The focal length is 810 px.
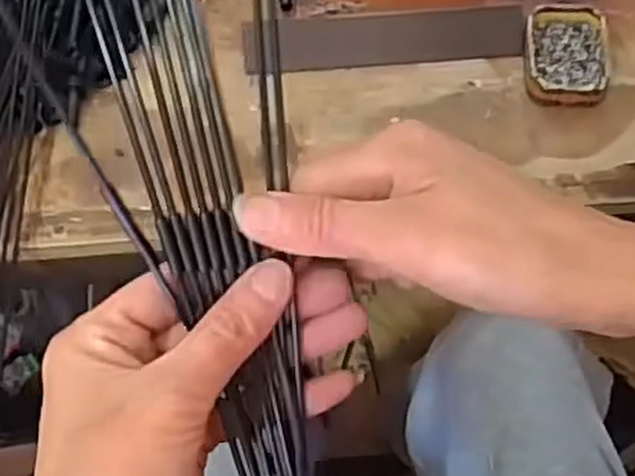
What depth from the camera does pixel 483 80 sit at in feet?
2.032

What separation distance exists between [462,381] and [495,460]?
0.192 ft

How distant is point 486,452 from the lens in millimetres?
531

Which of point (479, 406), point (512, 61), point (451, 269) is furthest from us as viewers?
point (512, 61)

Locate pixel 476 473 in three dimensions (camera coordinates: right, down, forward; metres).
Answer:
(0.108, 0.159, 0.533)

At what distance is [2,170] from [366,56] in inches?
10.95

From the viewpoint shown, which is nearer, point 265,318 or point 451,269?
point 451,269

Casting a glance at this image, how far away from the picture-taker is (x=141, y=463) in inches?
9.67

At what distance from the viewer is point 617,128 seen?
0.583 m

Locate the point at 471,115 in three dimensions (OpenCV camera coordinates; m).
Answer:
(0.115, -0.090, 0.602)

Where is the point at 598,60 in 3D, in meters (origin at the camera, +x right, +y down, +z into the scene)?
(0.210, -0.133, 0.605)

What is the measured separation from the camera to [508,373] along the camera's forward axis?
540 mm

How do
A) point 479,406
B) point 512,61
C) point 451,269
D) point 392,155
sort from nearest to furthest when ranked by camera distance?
point 451,269 → point 392,155 → point 479,406 → point 512,61

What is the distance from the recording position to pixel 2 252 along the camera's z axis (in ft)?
1.811

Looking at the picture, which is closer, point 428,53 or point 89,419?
point 89,419

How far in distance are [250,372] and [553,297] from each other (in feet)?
0.374

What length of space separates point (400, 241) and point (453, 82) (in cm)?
39.6

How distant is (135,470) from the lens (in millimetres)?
245

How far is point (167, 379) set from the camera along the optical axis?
0.851 feet

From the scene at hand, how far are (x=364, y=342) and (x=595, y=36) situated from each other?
752mm

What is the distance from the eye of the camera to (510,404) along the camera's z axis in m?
0.533

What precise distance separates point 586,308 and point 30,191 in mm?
439

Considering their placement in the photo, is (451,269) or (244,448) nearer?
(451,269)
